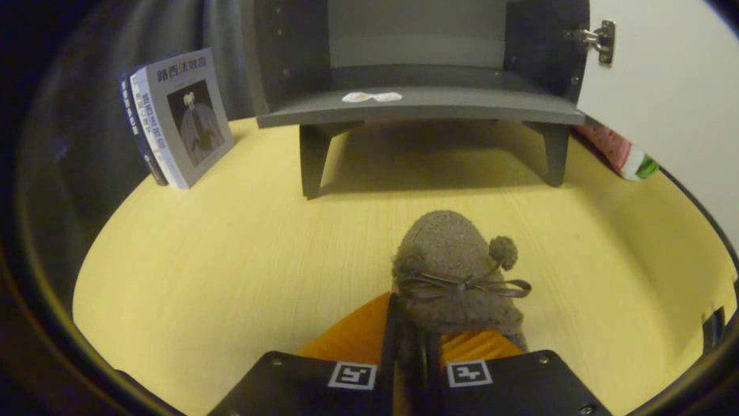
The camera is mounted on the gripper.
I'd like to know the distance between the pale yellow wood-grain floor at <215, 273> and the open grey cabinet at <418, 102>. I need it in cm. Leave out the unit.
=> 29
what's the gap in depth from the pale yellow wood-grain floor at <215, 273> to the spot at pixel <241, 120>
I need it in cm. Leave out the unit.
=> 33
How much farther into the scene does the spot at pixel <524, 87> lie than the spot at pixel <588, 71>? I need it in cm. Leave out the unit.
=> 11
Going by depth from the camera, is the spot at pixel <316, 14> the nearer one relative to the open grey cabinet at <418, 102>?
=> No
